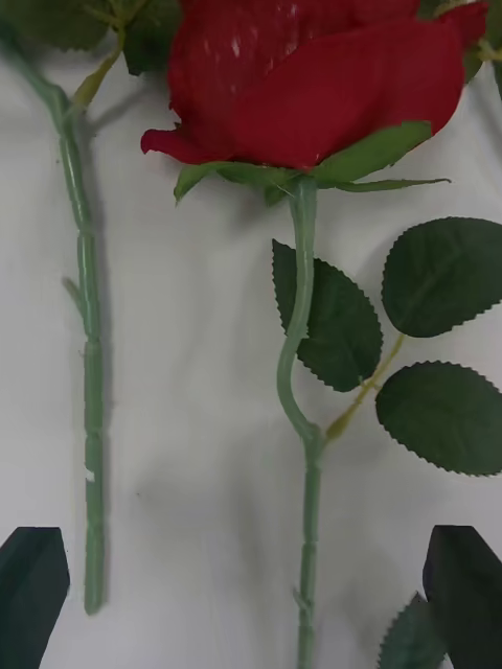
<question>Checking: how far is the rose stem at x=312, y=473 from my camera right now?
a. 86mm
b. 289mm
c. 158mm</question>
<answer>c</answer>
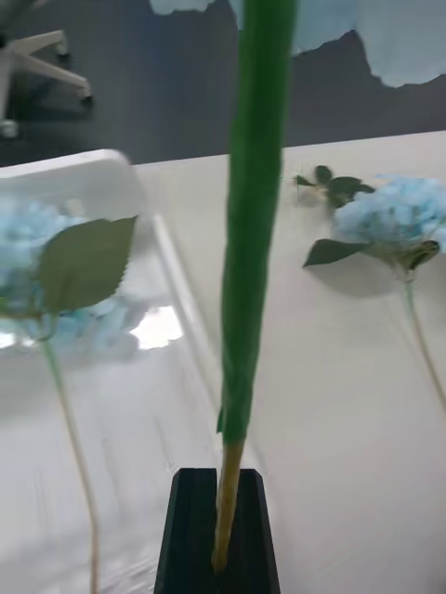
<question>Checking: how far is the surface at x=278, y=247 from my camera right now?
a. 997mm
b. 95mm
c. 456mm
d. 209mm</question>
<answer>c</answer>
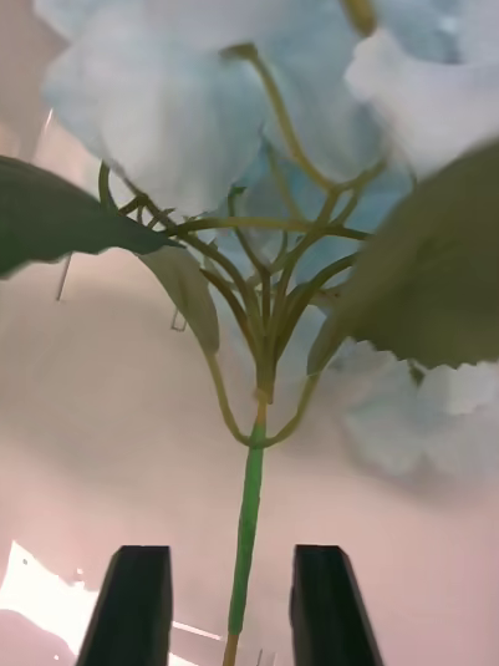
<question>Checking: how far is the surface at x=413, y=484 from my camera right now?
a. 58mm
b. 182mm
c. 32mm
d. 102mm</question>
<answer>b</answer>
